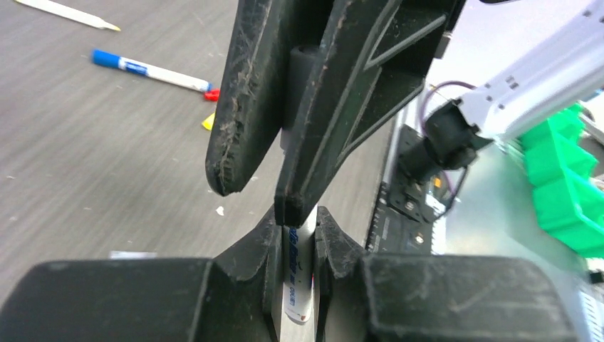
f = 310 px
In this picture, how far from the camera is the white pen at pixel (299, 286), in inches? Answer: Around 4.8 inches.
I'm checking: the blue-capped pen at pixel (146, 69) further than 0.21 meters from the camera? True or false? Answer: true
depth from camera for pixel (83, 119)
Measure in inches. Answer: Approximately 13.4 inches.
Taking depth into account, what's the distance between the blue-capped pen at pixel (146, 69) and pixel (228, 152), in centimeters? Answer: It comes to 39.9 centimeters.
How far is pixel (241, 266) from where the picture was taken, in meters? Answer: Its depth is about 0.074 meters.
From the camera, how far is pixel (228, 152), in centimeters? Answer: The depth is 6.5 centimeters.
